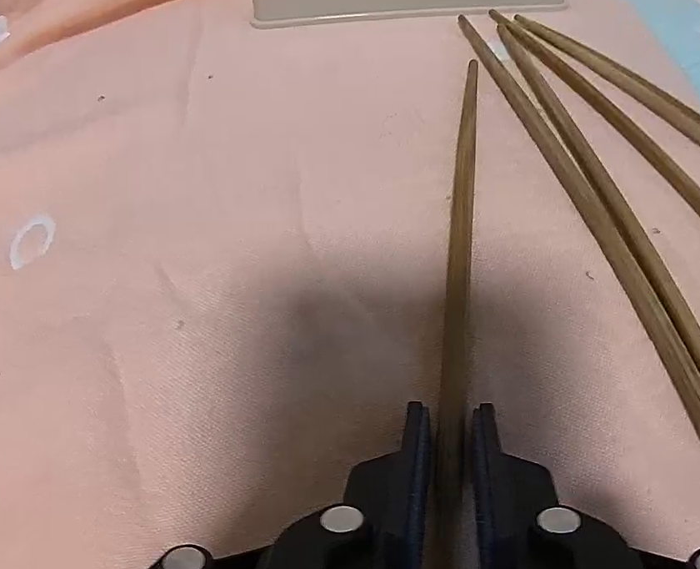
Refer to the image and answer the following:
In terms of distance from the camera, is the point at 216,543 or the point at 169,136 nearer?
the point at 216,543

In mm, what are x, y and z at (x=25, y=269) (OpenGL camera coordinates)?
(-129, 6, -172)

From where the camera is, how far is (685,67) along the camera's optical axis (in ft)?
0.739

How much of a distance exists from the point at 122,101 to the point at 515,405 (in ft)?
0.747

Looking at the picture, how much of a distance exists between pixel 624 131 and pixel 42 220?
0.246m

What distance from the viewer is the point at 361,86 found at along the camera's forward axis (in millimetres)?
218

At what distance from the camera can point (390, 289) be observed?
0.152 meters

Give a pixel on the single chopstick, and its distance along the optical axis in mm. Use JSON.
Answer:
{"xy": [459, 250], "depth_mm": 157}

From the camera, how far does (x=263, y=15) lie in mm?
262

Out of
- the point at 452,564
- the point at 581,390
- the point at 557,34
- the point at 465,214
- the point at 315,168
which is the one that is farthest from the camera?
the point at 557,34

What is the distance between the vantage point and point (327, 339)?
0.144 meters

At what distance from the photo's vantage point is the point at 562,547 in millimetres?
67

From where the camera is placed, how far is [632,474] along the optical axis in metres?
0.111

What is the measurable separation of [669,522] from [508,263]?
0.299 feet

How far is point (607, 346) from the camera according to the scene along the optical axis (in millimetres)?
134

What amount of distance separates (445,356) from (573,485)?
49 mm

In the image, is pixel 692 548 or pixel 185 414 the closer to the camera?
pixel 692 548

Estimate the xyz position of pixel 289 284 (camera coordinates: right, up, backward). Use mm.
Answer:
(-19, 0, -157)
